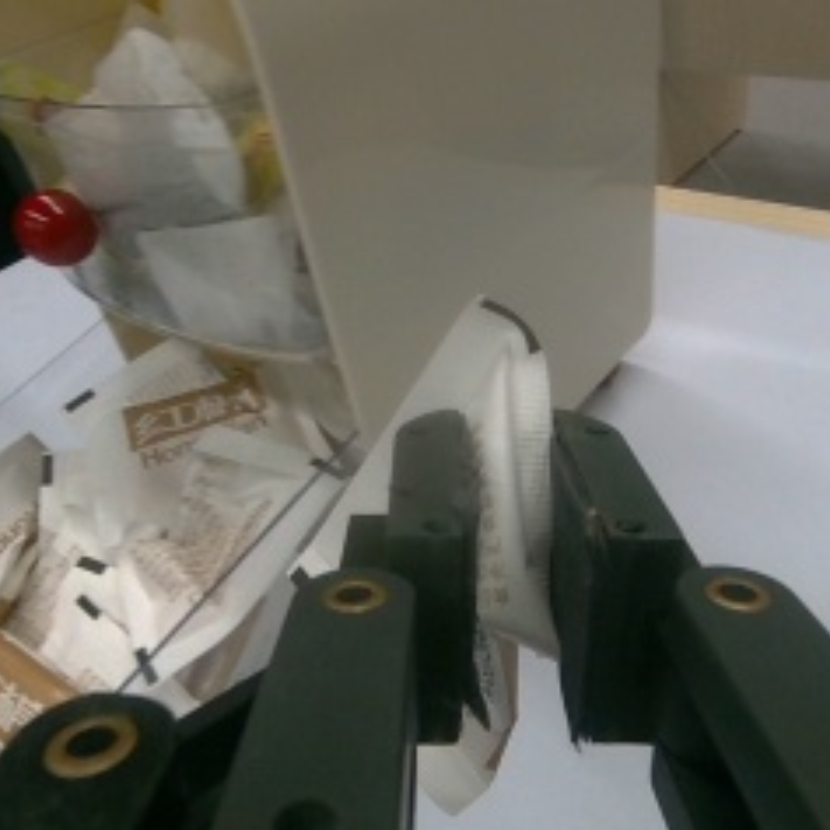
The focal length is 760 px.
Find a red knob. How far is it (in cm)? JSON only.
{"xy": [57, 232], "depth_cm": 16.8}
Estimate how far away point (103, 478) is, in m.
0.221
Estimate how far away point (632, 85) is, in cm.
22.9
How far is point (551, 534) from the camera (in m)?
0.092
